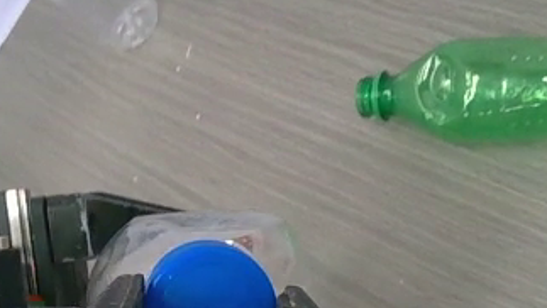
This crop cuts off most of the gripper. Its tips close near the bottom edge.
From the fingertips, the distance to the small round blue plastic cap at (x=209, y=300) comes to 0.6 centimeters.
